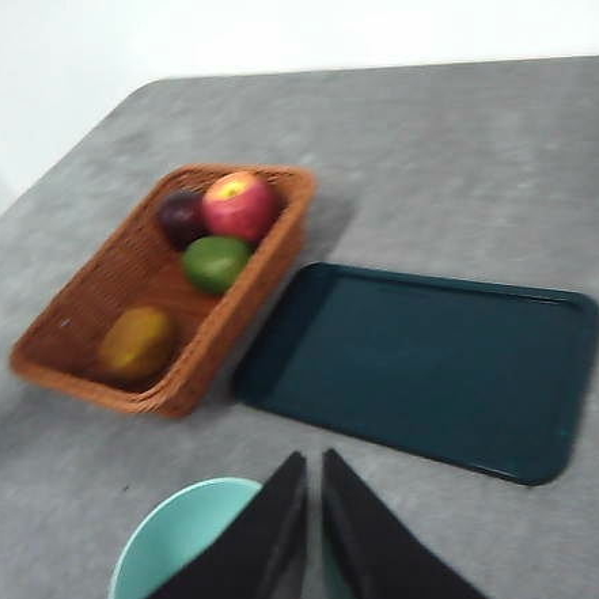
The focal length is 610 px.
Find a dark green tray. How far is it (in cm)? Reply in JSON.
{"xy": [458, 372], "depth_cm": 45.6}
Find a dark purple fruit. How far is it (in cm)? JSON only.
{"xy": [181, 209], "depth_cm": 59.8}
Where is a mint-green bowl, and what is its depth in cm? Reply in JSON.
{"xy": [178, 530], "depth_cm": 40.1}
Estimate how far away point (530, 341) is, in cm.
45.5
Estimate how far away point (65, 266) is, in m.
0.722
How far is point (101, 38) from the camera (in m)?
1.004
